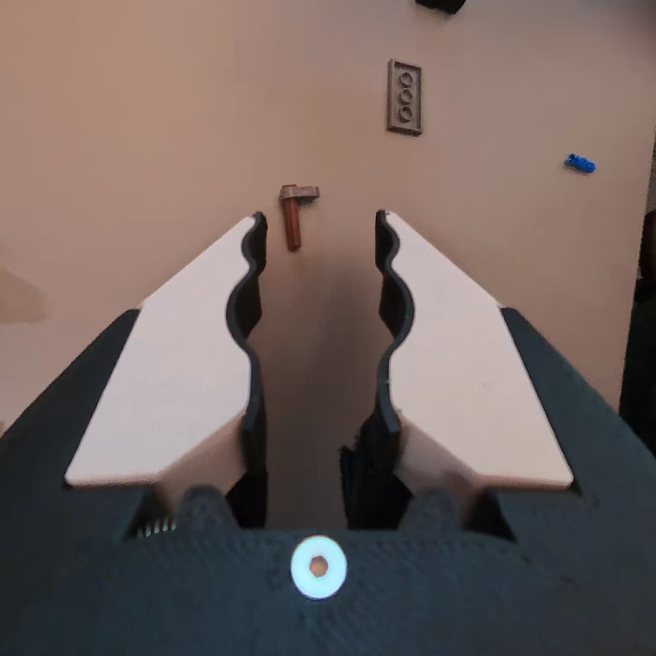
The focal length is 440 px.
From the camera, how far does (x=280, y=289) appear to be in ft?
0.540

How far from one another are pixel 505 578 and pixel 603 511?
0.065ft

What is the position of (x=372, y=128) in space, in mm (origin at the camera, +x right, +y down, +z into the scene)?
(19, -86, 176)

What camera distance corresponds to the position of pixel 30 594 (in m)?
0.055

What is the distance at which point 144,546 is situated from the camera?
0.055 m

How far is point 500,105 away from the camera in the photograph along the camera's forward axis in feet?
0.647

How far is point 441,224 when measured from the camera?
0.614 ft

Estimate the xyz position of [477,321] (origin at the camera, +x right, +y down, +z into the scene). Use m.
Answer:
(0.030, -0.002, 0.091)

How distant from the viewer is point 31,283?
0.455 feet

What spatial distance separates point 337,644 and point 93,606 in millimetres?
26

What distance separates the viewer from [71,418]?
0.073 m

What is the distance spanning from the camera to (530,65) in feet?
0.666

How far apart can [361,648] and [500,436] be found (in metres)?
0.035

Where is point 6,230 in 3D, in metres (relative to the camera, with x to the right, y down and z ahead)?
(-0.103, -0.032, 0.136)

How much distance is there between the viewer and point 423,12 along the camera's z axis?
18.4 centimetres

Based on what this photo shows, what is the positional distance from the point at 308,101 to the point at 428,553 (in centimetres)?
16.4
